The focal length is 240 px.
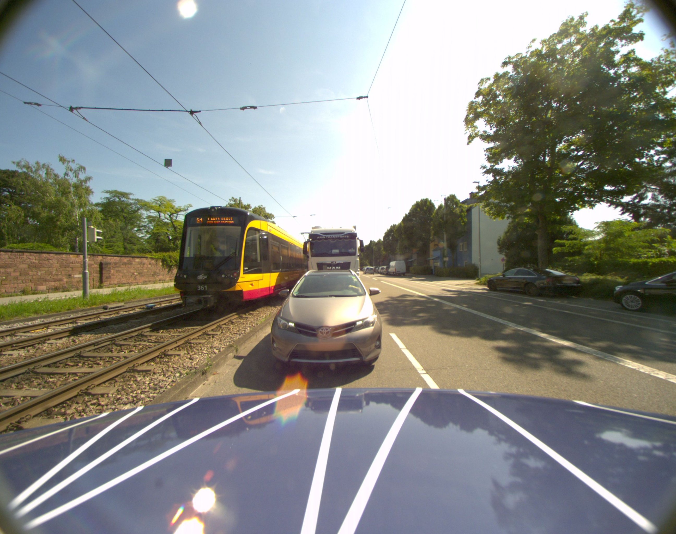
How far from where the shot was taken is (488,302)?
10.5 metres

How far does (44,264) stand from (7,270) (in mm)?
1357

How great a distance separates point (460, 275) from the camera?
31.7 m

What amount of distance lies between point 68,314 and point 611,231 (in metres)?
26.0

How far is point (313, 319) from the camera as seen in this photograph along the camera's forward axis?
3485 millimetres

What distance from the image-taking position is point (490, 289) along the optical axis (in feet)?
49.4

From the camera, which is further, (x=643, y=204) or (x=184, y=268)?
(x=643, y=204)

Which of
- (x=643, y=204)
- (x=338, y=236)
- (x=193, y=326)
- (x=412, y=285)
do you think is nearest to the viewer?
(x=193, y=326)

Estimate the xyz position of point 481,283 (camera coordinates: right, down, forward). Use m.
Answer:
(11.81, 1.12, 19.69)

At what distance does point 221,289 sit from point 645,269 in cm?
2063

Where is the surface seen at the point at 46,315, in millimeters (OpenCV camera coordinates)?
(-8838, 1383, 7155)

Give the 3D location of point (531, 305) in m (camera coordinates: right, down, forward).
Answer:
(7.76, 1.47, 9.58)

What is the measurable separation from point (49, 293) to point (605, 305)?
2546 cm

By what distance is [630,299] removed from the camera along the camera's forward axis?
797 cm

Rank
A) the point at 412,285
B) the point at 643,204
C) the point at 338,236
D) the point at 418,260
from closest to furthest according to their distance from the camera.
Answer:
the point at 338,236, the point at 412,285, the point at 643,204, the point at 418,260

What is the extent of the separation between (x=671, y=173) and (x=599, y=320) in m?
27.5

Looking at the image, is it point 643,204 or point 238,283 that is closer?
point 238,283

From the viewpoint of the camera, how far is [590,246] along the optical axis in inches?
614

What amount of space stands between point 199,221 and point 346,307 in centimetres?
599

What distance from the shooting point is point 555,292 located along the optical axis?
433 inches

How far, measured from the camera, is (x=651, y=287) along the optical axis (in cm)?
745

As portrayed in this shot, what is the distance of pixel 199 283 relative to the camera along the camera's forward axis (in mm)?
6876

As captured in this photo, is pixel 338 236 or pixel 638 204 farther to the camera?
pixel 638 204
